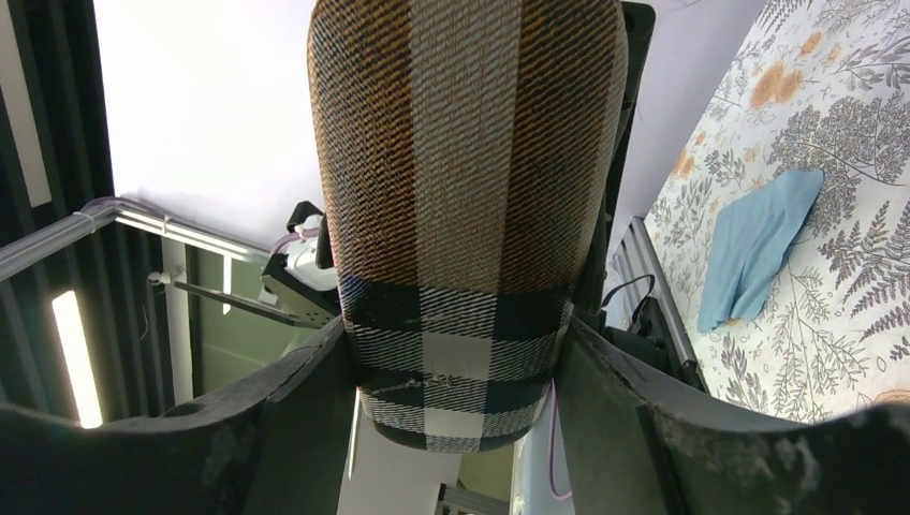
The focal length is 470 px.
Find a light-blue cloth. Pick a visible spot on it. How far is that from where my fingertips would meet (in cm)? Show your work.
Where the fingertips would meet: at (456, 320), depth ~ 14.9 cm
Light-blue cloth: at (760, 222), depth ~ 40.8 cm
Forward = object depth - fingertip depth = 40.8 - 14.9 = 25.9 cm
Right of the fingertips ~ 26.7 cm
Down from the fingertips ~ -5.4 cm
Distance = sqrt(forward**2 + right**2 + down**2) = sqrt(25.9**2 + 26.7**2 + (-5.4)**2) = 37.6 cm
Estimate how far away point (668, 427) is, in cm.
6.6
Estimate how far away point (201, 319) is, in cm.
324.5
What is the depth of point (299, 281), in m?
0.455
